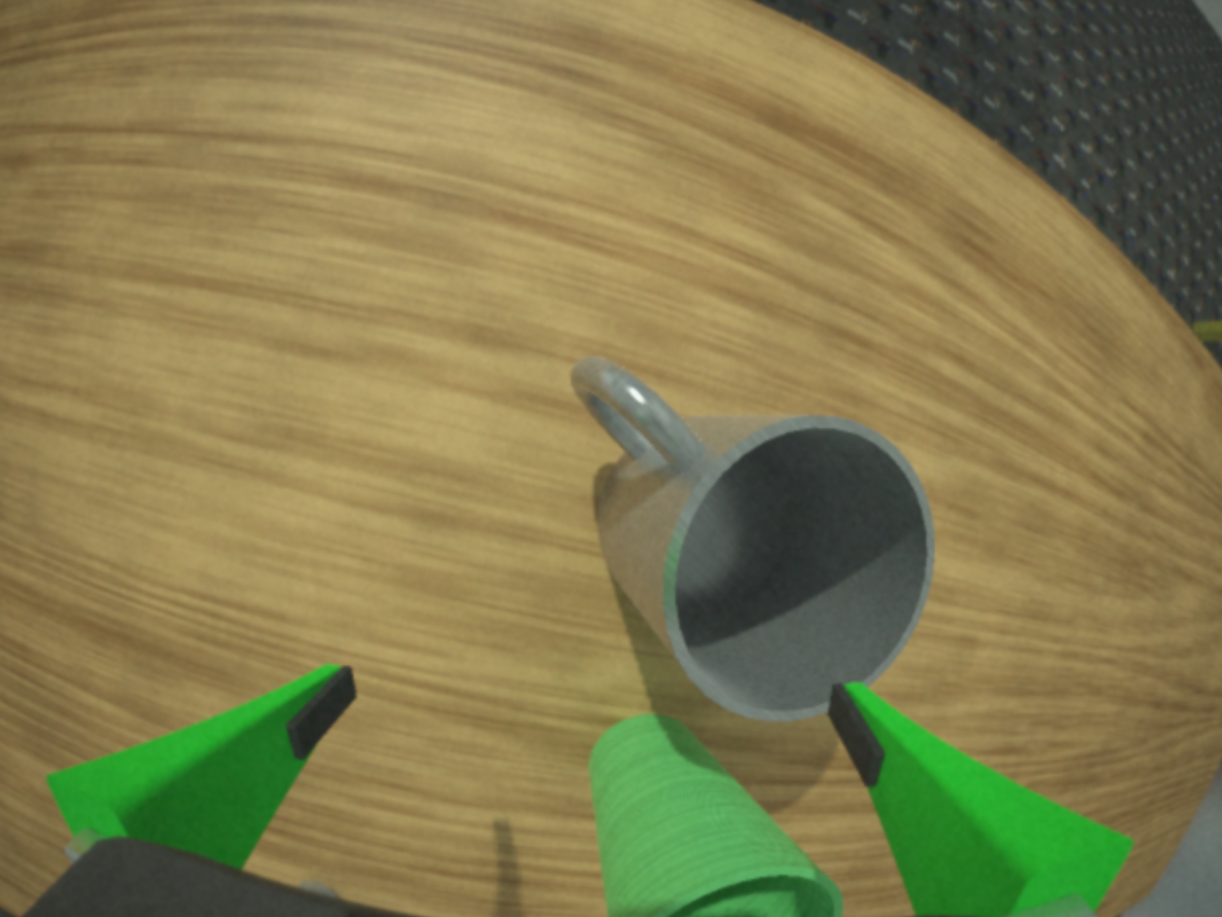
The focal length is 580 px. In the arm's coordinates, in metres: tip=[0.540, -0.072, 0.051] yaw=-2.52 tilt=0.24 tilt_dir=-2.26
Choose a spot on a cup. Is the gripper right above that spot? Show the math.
Cup: pixel (694, 841)
Spot straight below the gripper: (543, 570)
Offset right in the image ~ 0.032 m
Offset up in the image ~ -0.056 m
Image right, in the arm's axes = (cos(yaw), sin(yaw)) = (cos(-2.52), sin(-2.52)) = (-0.813, -0.582)
Image up, in the arm's axes = (-sin(yaw), cos(yaw)) = (0.582, -0.813)
Move = offset right * image right + offset up * image up = 0.032 * (-0.813, -0.582) + (-0.056) * (0.582, -0.813) = (-0.059, 0.027) m
Goal = tip + move = (0.540, -0.072) + (-0.059, 0.027) = (0.481, -0.045) m
Distance to move = sqrt((-0.059)**2 + 0.027**2) = 0.065 m
Lined up (within 0.02 m)? 0.065 >= 0.02, so no
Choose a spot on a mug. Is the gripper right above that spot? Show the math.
Mug: pixel (762, 543)
Spot straight below the gripper: (543, 570)
Offset right in the image ~ 0.087 m
Offset up in the image ~ 0.009 m
Image right, in the arm's axes = (cos(yaw), sin(yaw)) = (cos(-2.52), sin(-2.52)) = (-0.813, -0.582)
Image up, in the arm's axes = (-sin(yaw), cos(yaw)) = (0.582, -0.813)
Move = offset right * image right + offset up * image up = 0.087 * (-0.813, -0.582) + 0.009 * (0.582, -0.813) = (-0.065, -0.058) m
Goal = tip + move = (0.540, -0.072) + (-0.065, -0.058) = (0.475, -0.130) m
Distance to move = sqrt((-0.065)**2 + (-0.058)**2) = 0.087 m
Lined up (within 0.02 m)? 0.087 >= 0.02, so no
